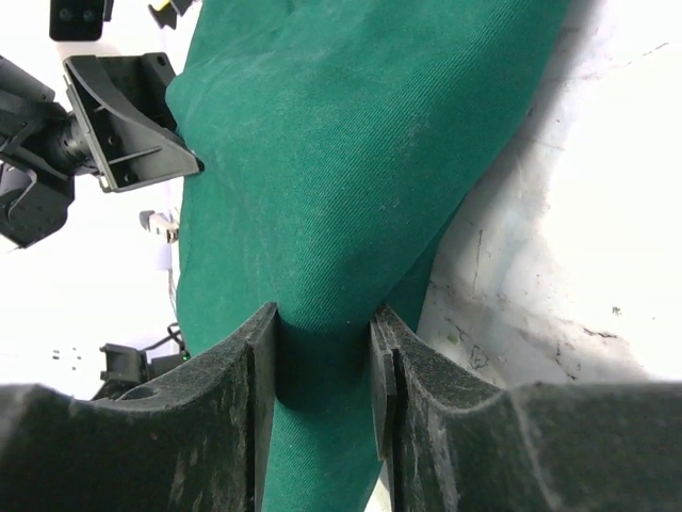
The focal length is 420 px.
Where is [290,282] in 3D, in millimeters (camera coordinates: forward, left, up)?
(121, 15, -7)

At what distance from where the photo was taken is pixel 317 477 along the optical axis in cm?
13.9

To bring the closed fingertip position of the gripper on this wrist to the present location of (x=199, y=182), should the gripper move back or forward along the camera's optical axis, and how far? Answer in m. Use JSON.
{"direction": "forward", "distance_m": 0.147}

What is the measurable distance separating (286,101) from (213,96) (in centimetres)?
7.2

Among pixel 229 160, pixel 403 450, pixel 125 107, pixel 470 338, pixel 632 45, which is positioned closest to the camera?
pixel 403 450

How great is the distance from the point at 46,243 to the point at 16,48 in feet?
1.077

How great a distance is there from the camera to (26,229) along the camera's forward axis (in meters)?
0.398

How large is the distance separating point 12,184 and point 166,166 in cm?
17.8

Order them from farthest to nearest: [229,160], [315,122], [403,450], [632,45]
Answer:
[229,160] → [315,122] → [632,45] → [403,450]

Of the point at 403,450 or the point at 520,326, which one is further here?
the point at 520,326

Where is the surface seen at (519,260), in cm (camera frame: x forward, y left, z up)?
(12.5, -5.3, -0.1)

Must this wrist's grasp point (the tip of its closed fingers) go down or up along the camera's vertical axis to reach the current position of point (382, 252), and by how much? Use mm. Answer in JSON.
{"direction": "up", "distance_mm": 20}

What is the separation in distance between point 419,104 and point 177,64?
638 mm

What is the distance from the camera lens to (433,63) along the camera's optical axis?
0.350 feet

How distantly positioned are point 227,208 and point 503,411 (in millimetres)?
218

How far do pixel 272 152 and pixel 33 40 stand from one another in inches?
29.89

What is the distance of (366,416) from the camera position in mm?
140

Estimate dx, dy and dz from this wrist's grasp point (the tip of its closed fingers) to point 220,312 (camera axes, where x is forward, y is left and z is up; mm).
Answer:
(81, 61, -11)

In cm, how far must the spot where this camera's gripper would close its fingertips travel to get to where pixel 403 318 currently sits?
2.9

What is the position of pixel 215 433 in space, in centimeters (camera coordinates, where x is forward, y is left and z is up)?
(6.5, 2.0, -2.7)

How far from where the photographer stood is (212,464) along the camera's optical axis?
65 millimetres

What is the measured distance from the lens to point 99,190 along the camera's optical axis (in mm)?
777

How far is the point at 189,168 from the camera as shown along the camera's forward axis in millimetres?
306

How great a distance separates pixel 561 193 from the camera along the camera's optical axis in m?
0.112

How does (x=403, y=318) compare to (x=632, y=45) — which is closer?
(x=632, y=45)

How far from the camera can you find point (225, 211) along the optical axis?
239 mm

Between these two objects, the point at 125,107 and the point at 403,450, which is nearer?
the point at 403,450
